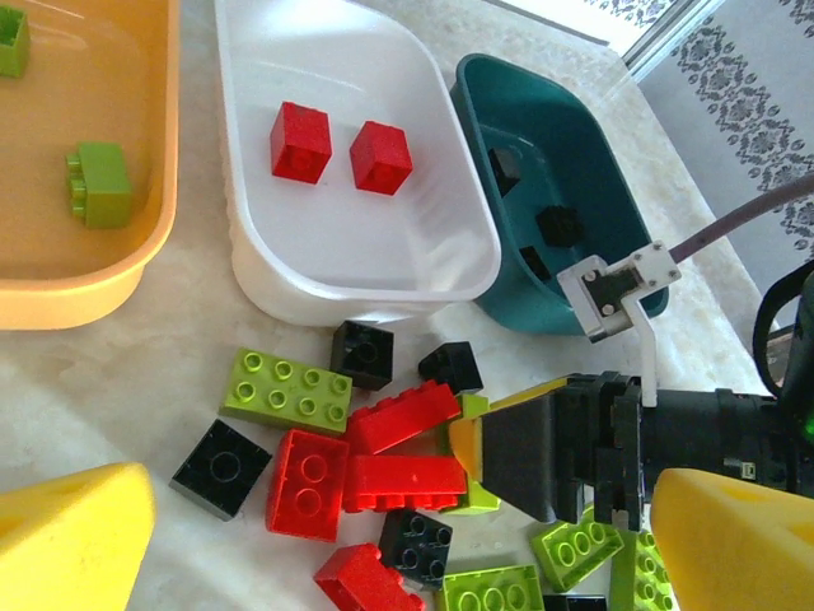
The teal tray at (513, 108) is fixed in place. Closer to the camera or farther from it: which way does the orange tray at (99, 79) have to go to reach it?
farther

with the orange tray at (99, 79) as reference, is the white tray at (326, 253) up or down in the image
down

Hey, can you tell me whether the teal tray at (513, 108) is closer to the camera or farther from it than the green brick at (275, 391)?
farther

